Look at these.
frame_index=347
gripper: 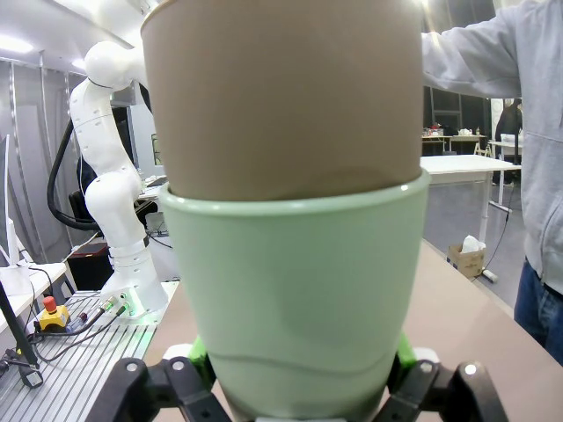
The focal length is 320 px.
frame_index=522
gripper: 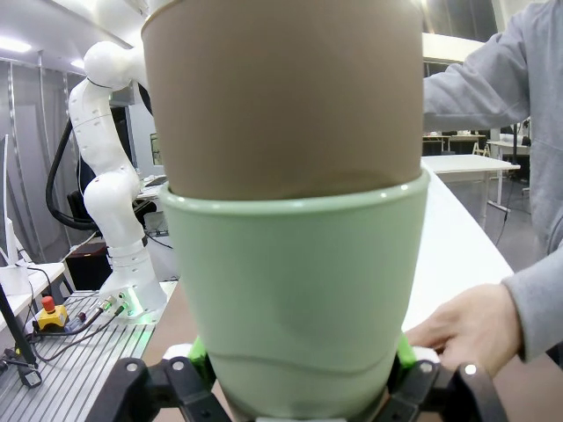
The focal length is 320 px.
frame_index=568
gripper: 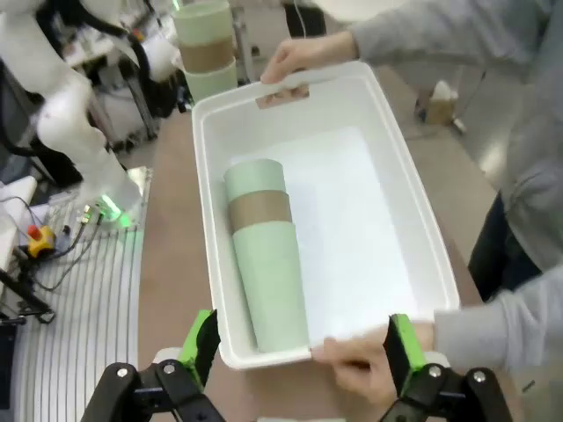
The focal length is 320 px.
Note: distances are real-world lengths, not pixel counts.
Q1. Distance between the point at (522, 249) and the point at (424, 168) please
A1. 150.2 cm.

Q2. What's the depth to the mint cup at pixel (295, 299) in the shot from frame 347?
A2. 6.8 cm.

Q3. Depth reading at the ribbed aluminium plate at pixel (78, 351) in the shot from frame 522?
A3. 63.8 cm.

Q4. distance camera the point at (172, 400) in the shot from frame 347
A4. 8.9 cm.

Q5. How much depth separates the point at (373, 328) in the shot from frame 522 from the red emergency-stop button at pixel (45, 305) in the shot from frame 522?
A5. 63.1 cm.

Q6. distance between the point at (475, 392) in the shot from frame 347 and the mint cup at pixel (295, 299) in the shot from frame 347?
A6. 6.4 cm.

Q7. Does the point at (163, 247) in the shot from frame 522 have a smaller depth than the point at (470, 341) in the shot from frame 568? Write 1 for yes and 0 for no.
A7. 0

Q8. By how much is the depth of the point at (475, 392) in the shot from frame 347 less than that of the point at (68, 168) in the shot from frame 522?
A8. 423.3 cm.

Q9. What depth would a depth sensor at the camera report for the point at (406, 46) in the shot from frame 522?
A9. 5.7 cm.

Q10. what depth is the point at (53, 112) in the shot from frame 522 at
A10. 344.3 cm.

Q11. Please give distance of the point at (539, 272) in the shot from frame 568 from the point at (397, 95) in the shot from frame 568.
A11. 240.5 cm.

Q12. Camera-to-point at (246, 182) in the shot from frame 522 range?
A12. 6.1 cm.

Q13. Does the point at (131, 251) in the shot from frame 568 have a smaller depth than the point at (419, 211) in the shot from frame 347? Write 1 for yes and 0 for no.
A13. 0

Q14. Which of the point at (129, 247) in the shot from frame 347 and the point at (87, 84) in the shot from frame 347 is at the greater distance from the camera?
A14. The point at (129, 247) in the shot from frame 347.

